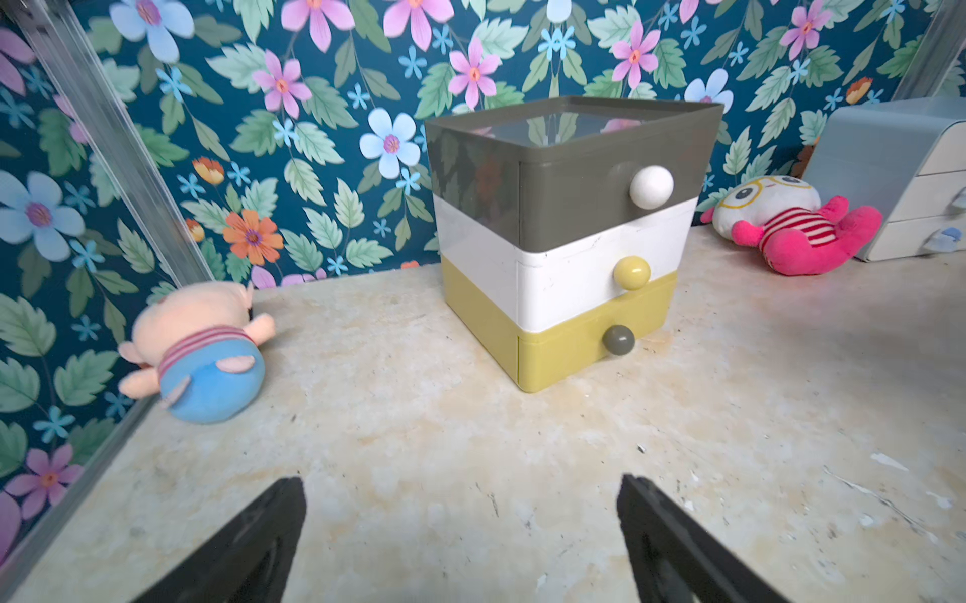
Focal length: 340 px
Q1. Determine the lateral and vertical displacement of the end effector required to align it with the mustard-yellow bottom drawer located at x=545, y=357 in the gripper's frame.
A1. Right: 7.1 centimeters, down: 9.2 centimeters

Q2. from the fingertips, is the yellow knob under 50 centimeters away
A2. Yes

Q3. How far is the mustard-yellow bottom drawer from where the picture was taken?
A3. 30.7 centimeters

